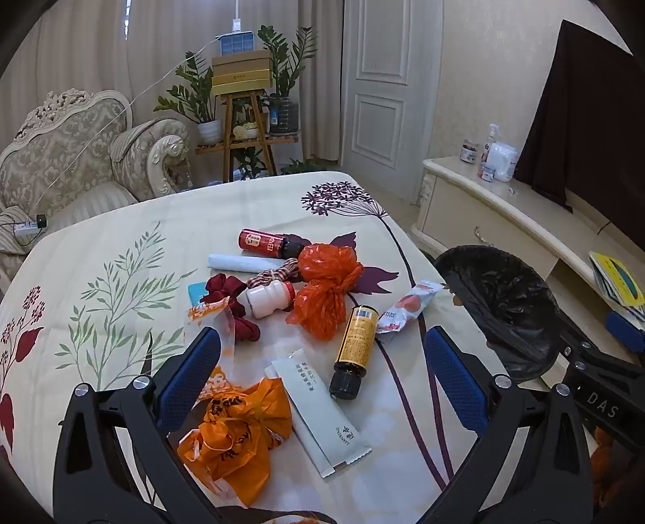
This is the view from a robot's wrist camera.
Q1. Suppose a coordinate system puts the red bottle at (x=266, y=244) at a lower x than the snack wrapper at (x=407, y=306). Toward which image side, right or left, does x increase?
a: left
b: right
A1. b: right

Q2. Suppose a leash fixed at the camera lets a toy go as far as the red bottle at (x=266, y=244) at most. Could the toy get to the white sachet at (x=322, y=411)?
a: no
b: yes
A2. b: yes

Q3. Calling sorted(objects, key=lambda o: o.y) on pixel coordinates with y pointing down, which is last, the white sachet at (x=322, y=411) or the red bottle at (x=266, y=244)?
a: the red bottle
b: the white sachet
A3. b: the white sachet

Q4. To move the snack wrapper at (x=407, y=306) onto the spot of the small white bottle at (x=268, y=298) by the shortest path, which way does it go in the image, right or left?
a: left
b: right
A4. a: left

